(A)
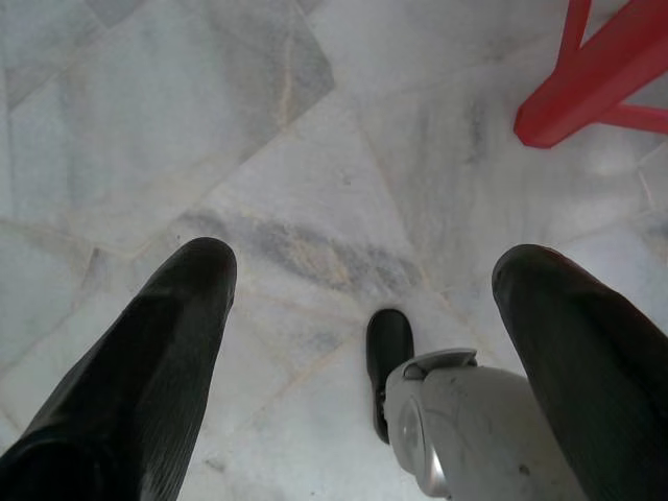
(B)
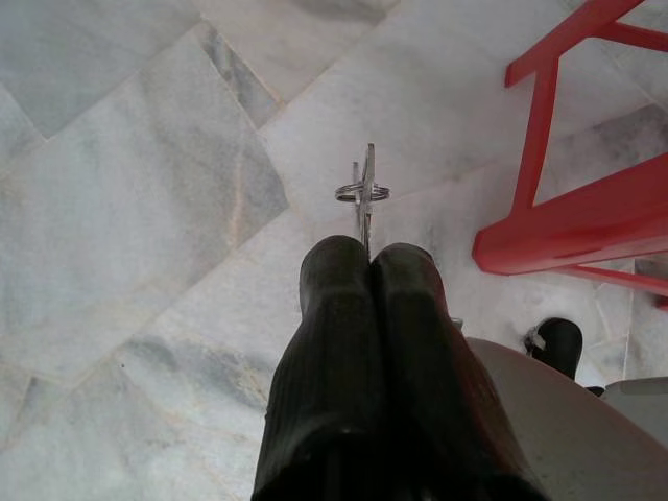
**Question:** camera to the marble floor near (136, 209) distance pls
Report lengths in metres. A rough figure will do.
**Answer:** About 0.65 m

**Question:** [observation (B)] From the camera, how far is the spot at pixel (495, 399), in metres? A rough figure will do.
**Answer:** About 0.06 m

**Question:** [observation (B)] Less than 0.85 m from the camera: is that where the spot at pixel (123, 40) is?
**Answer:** Yes

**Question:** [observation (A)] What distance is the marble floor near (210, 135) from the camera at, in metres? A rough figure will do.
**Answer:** About 0.67 m

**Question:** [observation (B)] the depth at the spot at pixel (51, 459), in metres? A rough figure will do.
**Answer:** About 0.63 m

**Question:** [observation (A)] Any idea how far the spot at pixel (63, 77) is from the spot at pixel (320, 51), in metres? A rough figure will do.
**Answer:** About 0.43 m

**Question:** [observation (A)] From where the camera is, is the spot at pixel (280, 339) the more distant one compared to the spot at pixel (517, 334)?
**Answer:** Yes

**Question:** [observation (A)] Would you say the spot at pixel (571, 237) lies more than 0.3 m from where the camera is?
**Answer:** Yes

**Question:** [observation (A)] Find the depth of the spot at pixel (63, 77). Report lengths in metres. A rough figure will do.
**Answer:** About 0.70 m

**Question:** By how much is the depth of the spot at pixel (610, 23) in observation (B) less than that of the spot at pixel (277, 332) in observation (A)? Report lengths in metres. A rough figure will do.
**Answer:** 0.21 m

